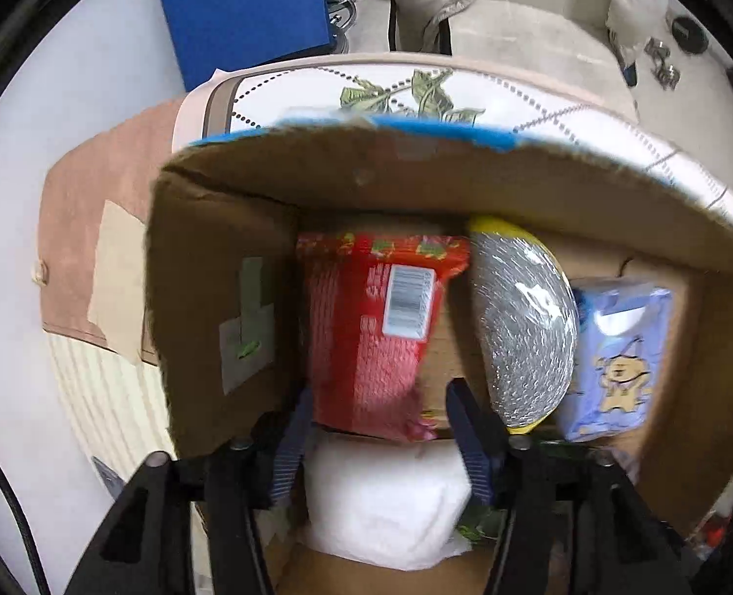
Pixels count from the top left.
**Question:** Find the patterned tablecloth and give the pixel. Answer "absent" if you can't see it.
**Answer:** (424, 95)

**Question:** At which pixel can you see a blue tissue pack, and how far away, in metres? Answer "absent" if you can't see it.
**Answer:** (620, 359), 0.117 m

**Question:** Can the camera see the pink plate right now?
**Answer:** no

